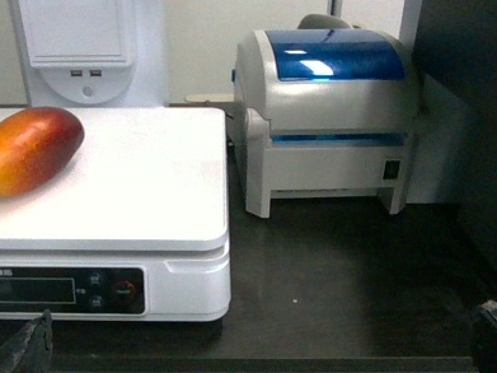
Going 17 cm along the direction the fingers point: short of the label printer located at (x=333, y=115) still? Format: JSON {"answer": true}
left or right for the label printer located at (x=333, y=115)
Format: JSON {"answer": "right"}
